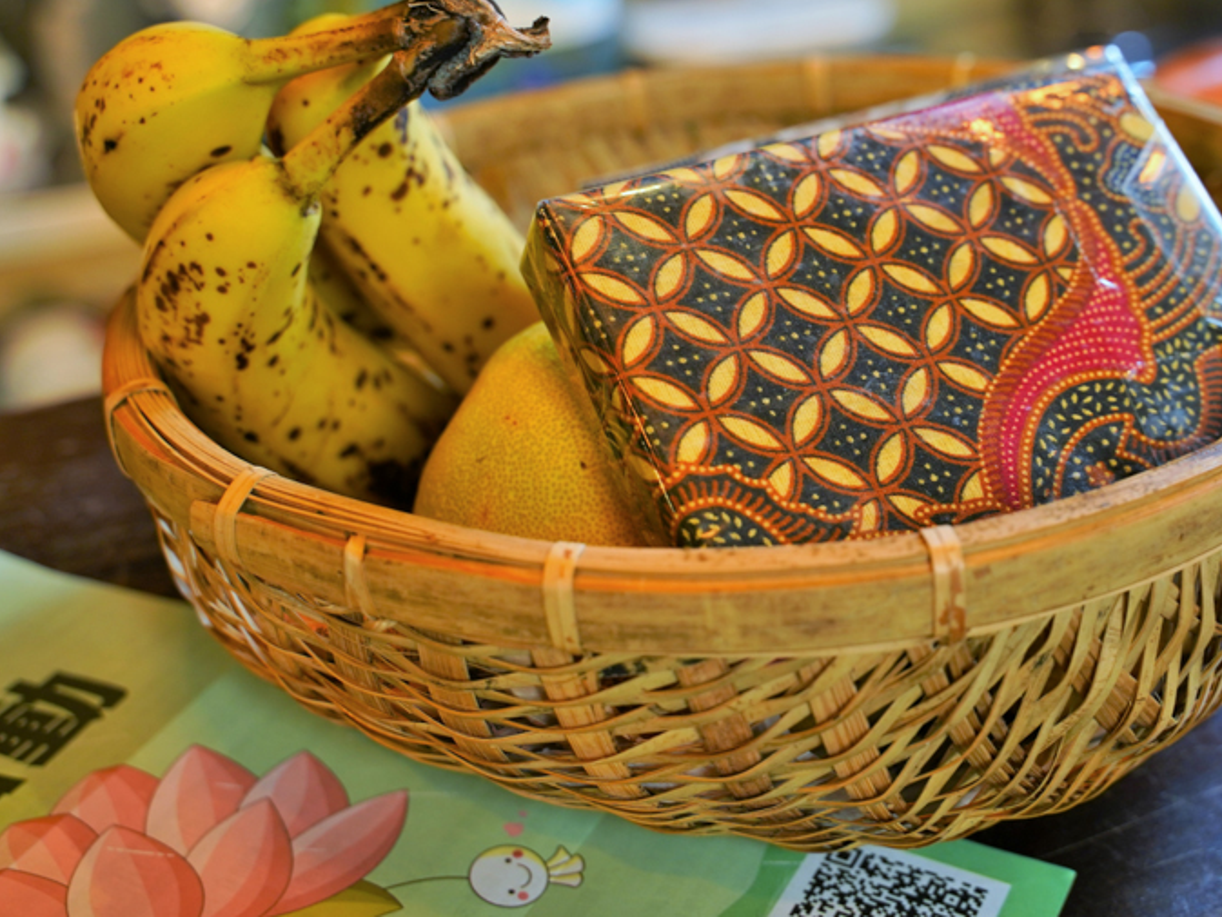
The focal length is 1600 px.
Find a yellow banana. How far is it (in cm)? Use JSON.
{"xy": [282, 324], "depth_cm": 41.7}
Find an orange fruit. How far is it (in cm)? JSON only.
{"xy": [529, 454], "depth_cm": 39.0}
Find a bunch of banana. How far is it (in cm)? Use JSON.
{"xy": [273, 213], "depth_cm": 39.1}
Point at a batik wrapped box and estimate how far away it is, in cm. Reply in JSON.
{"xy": [912, 311], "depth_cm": 38.8}
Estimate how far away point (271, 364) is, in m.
0.421
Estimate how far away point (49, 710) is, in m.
0.431
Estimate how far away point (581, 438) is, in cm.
39.2
